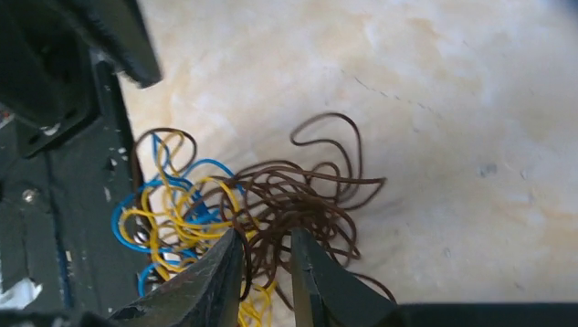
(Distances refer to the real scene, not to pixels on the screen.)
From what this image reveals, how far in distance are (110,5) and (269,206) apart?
0.373 feet

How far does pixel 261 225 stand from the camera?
0.20 meters

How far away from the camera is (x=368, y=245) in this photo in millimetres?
179

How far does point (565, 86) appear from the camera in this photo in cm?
17.1

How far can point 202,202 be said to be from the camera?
0.687 ft

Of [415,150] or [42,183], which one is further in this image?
[42,183]

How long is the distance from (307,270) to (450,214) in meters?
0.10

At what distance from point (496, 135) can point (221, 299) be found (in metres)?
0.14

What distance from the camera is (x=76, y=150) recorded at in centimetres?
26.8

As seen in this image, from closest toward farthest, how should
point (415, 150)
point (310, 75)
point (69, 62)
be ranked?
point (415, 150) < point (310, 75) < point (69, 62)

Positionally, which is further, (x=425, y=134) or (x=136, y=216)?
(x=136, y=216)

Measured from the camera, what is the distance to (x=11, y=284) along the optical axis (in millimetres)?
246

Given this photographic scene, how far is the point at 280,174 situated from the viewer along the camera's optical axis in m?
0.20

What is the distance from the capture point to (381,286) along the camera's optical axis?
17.0 centimetres

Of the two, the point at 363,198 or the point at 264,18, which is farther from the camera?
the point at 264,18

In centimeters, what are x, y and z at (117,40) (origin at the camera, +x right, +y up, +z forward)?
(-4.8, 3.4, 10.9)

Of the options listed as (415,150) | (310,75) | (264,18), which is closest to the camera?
(415,150)

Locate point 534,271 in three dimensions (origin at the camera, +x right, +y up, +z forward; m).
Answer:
(0.096, -0.042, 0.153)

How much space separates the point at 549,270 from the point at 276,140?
13.6 centimetres

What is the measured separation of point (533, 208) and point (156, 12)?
26.5 cm

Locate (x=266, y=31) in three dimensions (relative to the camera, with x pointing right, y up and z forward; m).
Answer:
(-0.014, 0.080, 0.242)

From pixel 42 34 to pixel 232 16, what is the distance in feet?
0.50

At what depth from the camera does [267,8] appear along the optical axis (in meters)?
0.25
